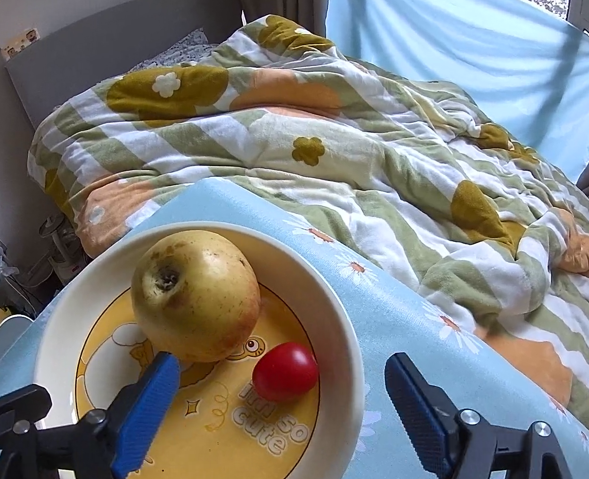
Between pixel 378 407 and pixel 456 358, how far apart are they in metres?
0.067

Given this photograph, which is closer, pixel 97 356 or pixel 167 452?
pixel 167 452

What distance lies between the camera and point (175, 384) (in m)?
0.100

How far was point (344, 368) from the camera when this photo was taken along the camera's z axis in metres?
0.132

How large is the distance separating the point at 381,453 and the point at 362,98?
722 mm

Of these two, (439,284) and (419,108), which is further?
(419,108)

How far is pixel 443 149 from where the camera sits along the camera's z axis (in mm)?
566

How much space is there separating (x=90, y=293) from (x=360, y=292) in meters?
0.190

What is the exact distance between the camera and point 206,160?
590 millimetres

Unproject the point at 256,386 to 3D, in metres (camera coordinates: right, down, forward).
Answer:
(-0.020, 0.076, 0.135)

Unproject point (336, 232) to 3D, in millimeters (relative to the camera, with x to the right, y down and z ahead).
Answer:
(63, -12, 439)

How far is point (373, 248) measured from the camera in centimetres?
41.4

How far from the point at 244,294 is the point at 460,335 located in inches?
6.35

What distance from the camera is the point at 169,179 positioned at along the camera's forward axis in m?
0.562

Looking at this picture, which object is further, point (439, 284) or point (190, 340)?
point (439, 284)

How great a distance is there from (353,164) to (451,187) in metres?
0.195

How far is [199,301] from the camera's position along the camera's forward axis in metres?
0.120

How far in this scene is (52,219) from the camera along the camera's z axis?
0.855m

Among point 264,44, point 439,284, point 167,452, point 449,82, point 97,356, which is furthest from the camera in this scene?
point 449,82

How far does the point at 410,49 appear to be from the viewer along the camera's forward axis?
101.2 cm

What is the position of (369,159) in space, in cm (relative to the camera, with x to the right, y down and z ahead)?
(14.6, -15.9, 53.8)

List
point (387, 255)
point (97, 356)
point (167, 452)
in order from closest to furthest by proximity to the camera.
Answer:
point (167, 452) < point (97, 356) < point (387, 255)

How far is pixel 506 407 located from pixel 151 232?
0.281m
